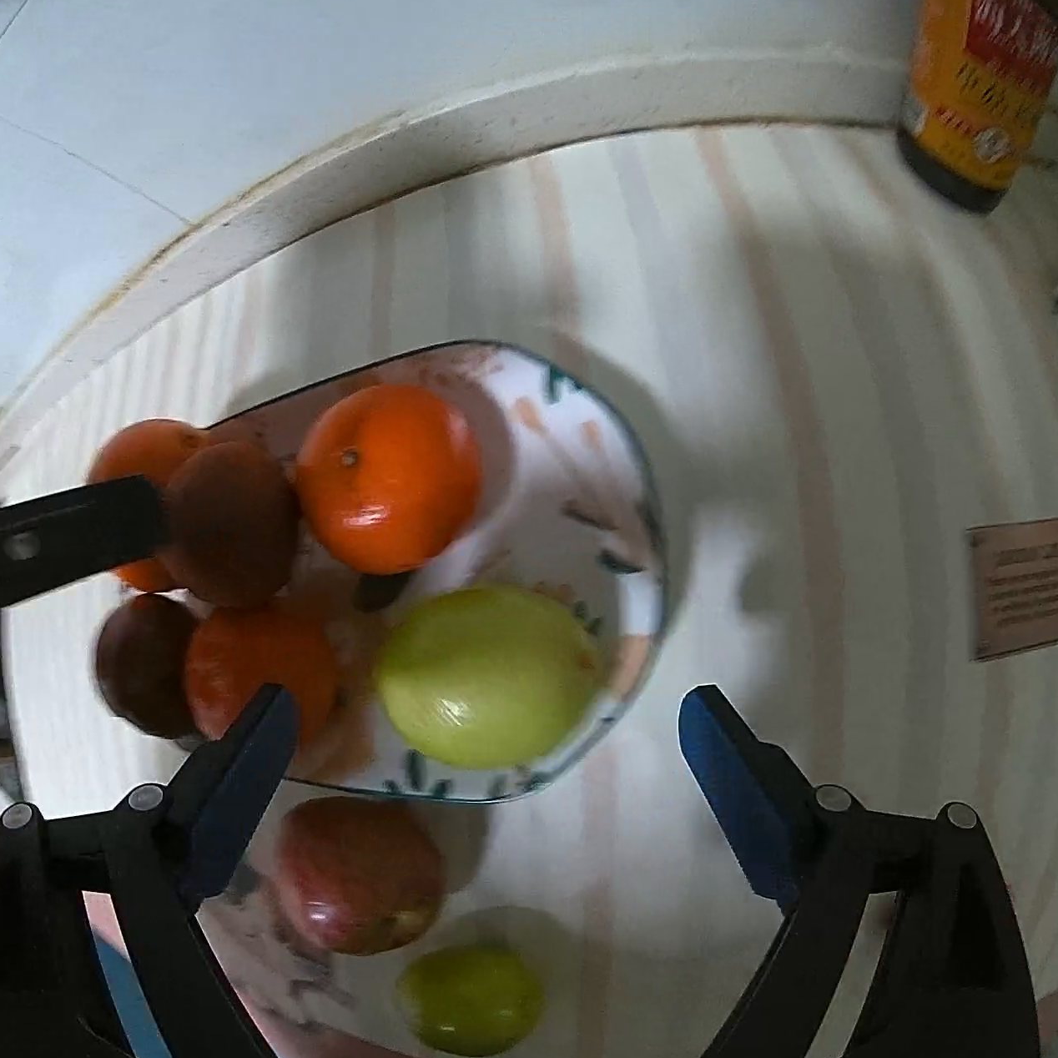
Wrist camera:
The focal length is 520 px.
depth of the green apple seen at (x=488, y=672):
0.121 meters.
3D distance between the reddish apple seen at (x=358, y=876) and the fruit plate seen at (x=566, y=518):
0.137 meters.
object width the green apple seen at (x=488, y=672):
0.053 meters.
